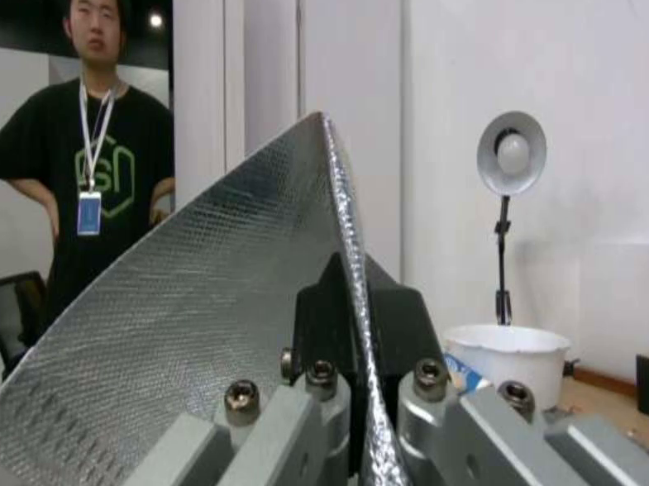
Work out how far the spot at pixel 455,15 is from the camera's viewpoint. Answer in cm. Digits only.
130.4
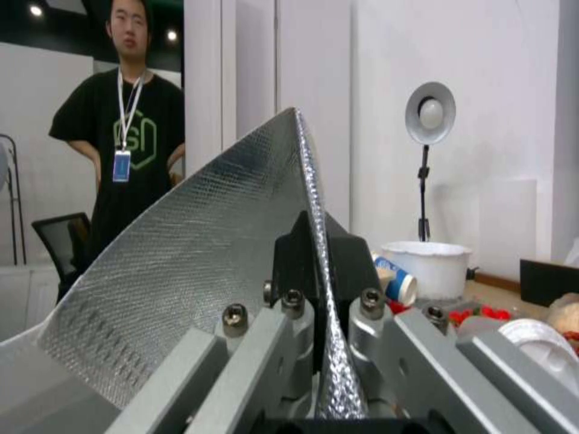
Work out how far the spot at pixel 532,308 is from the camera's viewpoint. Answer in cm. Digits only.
66.1
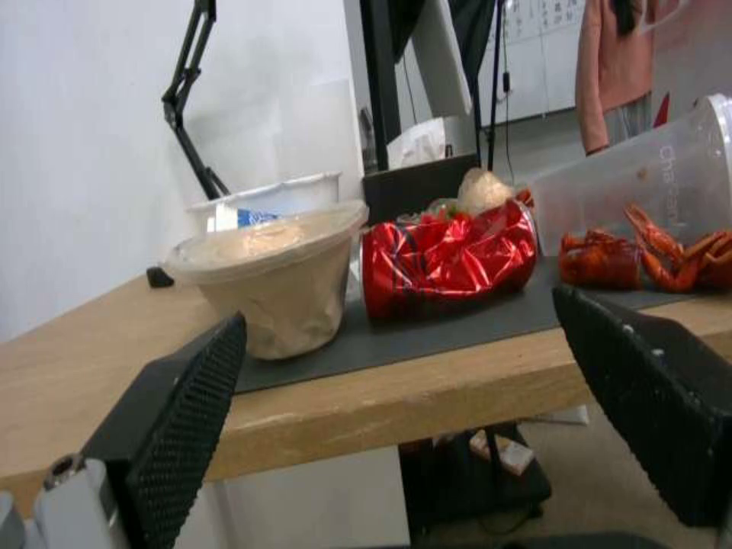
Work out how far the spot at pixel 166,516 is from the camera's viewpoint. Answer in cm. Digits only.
7.6
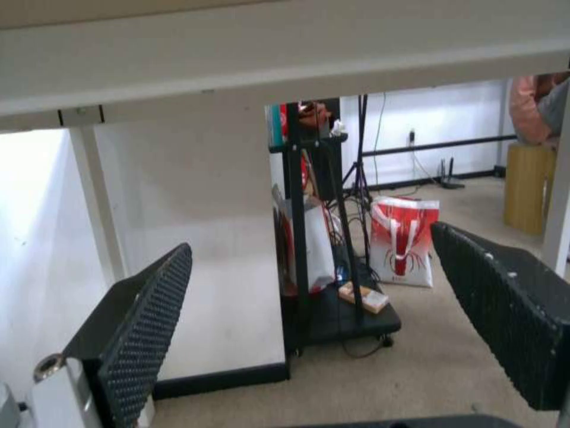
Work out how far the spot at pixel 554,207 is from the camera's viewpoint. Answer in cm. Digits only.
80.8
